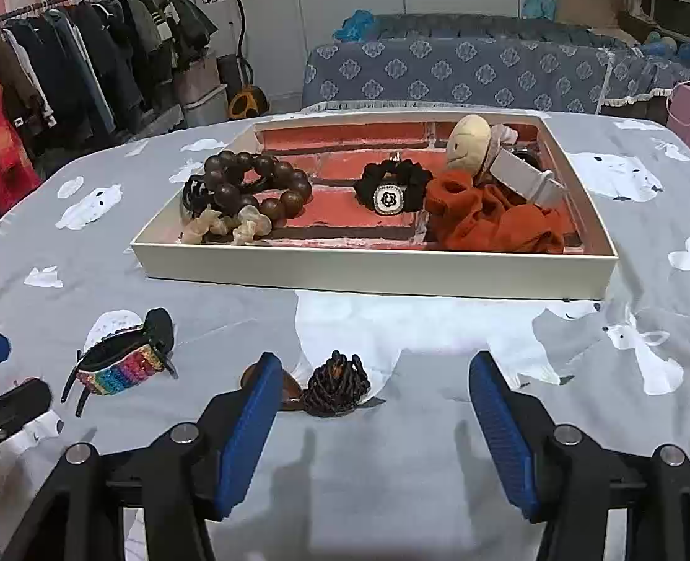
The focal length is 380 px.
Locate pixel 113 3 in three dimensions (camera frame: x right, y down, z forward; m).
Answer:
(-1.321, -1.491, 1.397)

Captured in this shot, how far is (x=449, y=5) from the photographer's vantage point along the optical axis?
8.424ft

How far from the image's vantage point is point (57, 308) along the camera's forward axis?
0.269 meters

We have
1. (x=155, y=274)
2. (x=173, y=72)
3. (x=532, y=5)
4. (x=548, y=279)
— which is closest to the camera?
(x=548, y=279)

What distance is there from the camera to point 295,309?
232 mm

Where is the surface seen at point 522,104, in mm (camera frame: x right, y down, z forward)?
(709, -709, 1308)

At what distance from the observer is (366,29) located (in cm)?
225.6

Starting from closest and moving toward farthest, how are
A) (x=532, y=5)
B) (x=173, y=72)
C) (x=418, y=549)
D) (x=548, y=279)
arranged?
(x=418, y=549), (x=548, y=279), (x=173, y=72), (x=532, y=5)

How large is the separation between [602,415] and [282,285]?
0.654 feet

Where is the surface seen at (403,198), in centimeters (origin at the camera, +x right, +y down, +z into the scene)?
(4.4, -6.3, 28.6)

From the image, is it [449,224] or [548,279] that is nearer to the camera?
[548,279]

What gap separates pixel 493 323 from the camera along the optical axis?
0.198m

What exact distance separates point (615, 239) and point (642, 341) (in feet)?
0.319

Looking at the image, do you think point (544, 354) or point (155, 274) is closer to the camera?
point (544, 354)

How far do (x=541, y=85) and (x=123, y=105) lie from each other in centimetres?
196.0

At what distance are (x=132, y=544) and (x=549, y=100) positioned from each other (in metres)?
1.704

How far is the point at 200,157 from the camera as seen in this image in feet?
1.501

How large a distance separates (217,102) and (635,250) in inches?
126.56

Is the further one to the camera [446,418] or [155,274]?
[155,274]

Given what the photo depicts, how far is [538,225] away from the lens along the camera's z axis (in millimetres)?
207

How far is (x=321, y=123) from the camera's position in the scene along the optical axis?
405 millimetres

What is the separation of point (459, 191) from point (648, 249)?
0.152m

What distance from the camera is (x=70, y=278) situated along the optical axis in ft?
0.981
